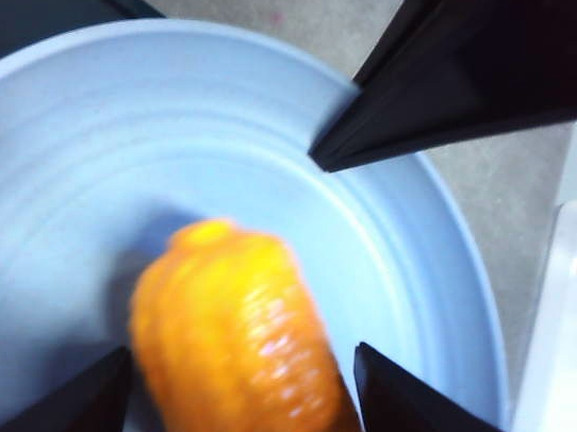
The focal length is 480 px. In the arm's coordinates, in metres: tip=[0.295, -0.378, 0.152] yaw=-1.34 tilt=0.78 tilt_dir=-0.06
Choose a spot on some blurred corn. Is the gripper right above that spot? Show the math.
Blurred corn: at (237, 360)
Spot straight below the gripper: (248, 358)
Gap right in the picture ≈ -0.008 m
Gap up in the picture ≈ -0.004 m
Picture right, in the arm's axes = (cos(yaw), sin(yaw)) = (cos(-1.34), sin(-1.34)) = (0.229, -0.973)
Picture up, in the arm's axes = (-sin(yaw), cos(yaw)) = (0.973, 0.229)
Move = gap right × picture right + gap up × picture up = -0.008 × (0.229, -0.973) + (-0.004) × (0.973, 0.229) = (-0.006, 0.007) m
Target = tip + move = (0.295, -0.378) + (-0.006, 0.007) = (0.289, -0.371) m
Length of the move = √((-0.006)² + 0.007²) = 0.009 m
Lined up (within 0.02 m)? 0.009 < 0.02, so yes
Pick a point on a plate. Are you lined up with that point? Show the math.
Plate: at (23, 179)
Spot straight below the gripper: (248, 358)
Gap right in the picture ≈ -0.060 m
Gap up in the picture ≈ 0.044 m
Picture right, in the arm's axes = (cos(yaw), sin(yaw)) = (cos(-1.34), sin(-1.34)) = (0.229, -0.973)
Picture up, in the arm's axes = (-sin(yaw), cos(yaw)) = (0.973, 0.229)
Move = gap right × picture right + gap up × picture up = -0.060 × (0.229, -0.973) + 0.044 × (0.973, 0.229) = (0.029, 0.068) m
Target = tip + move = (0.295, -0.378) + (0.029, 0.068) = (0.324, -0.310) m
Length of the move = √(0.029² + 0.068²) = 0.074 m
Lined up (within 0.02 m)? 0.074 ≥ 0.02, so no
